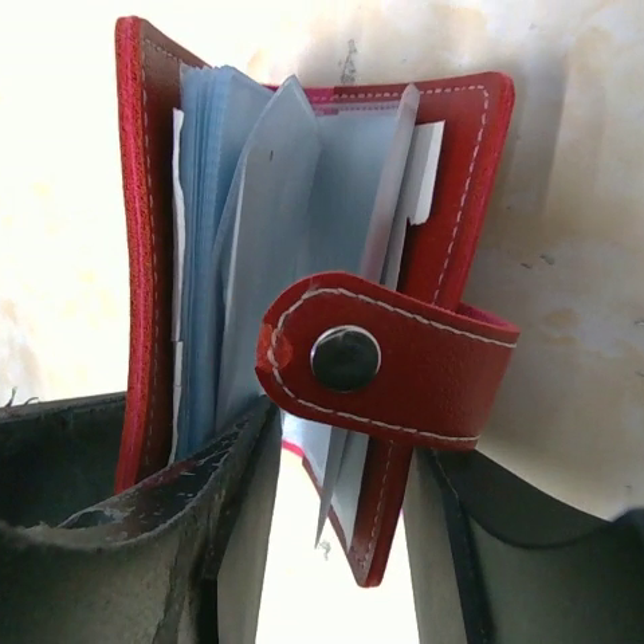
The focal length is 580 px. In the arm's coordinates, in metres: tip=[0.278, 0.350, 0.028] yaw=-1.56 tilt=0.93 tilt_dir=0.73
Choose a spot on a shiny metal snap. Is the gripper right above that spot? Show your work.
Shiny metal snap: at (345, 349)
Spot straight below the gripper: (376, 391)
Offset right in the image: about 0.038 m, after correcting for the viewing angle (in raw pixels, the point is left of the landing spot)
Offset up in the image: about 0.030 m
Image right, in the arm's axes = (cos(yaw), sin(yaw)) = (cos(-1.56), sin(-1.56)) = (0.011, -1.000)
Image up, in the arm's axes = (-sin(yaw), cos(yaw)) = (1.000, 0.011)
Move = offset right * image right + offset up * image up = 0.038 * (0.011, -1.000) + 0.030 * (1.000, 0.011) = (0.030, -0.038) m
Goal = tip + move = (0.278, 0.350) + (0.030, -0.038) = (0.308, 0.312) m
Length of the move = sqrt(0.030^2 + (-0.038)^2) = 0.048 m
Lined up (within 0.02 m)? 0.048 >= 0.02, so no
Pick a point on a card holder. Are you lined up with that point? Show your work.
Card holder: at (444, 342)
Spot straight below the gripper: (376, 391)
Offset right in the image: about 0.047 m
Offset up in the image: about 0.030 m
Image right, in the arm's axes = (cos(yaw), sin(yaw)) = (cos(-1.56), sin(-1.56)) = (0.011, -1.000)
Image up, in the arm's axes = (-sin(yaw), cos(yaw)) = (1.000, 0.011)
Move = offset right * image right + offset up * image up = 0.047 * (0.011, -1.000) + 0.030 * (1.000, 0.011) = (0.031, -0.047) m
Goal = tip + move = (0.278, 0.350) + (0.031, -0.047) = (0.309, 0.303) m
Length of the move = sqrt(0.031^2 + (-0.047)^2) = 0.056 m
Lined up (within 0.02 m)? 0.056 >= 0.02, so no
